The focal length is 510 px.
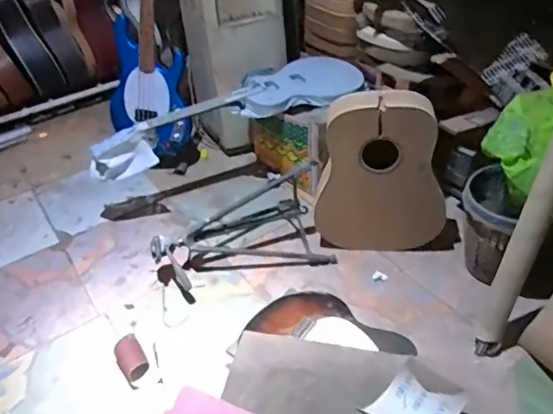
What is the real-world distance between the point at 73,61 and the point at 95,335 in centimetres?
142.4

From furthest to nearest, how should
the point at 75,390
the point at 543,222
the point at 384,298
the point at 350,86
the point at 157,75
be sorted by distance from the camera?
the point at 157,75
the point at 350,86
the point at 384,298
the point at 75,390
the point at 543,222

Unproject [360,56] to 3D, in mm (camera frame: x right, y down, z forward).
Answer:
(311, -561, 1891)

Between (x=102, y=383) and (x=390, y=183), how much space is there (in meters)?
0.938

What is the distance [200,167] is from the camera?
1.995 metres

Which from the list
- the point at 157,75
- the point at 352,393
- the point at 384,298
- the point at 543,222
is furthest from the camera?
the point at 157,75

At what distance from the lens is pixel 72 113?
7.874ft

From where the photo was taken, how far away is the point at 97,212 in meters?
1.834

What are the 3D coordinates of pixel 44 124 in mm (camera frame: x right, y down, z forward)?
(-1065, -379, 2330)

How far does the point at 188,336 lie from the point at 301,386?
660 millimetres

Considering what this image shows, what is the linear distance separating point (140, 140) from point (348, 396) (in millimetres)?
1113

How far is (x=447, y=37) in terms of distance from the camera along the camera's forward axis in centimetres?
157.7

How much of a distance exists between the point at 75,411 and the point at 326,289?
72.8cm

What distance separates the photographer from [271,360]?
82.7 centimetres

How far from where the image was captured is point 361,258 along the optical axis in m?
1.575

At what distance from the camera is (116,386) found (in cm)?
126.0

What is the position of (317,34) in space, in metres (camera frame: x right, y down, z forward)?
(0.172, -0.727, 2.136)

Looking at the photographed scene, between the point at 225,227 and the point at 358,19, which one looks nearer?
the point at 225,227

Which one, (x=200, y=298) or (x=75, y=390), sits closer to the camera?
(x=75, y=390)

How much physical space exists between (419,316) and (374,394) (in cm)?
70.9

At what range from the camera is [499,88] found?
1.460m

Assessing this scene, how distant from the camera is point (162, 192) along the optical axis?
1.870 meters

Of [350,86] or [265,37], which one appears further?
[265,37]
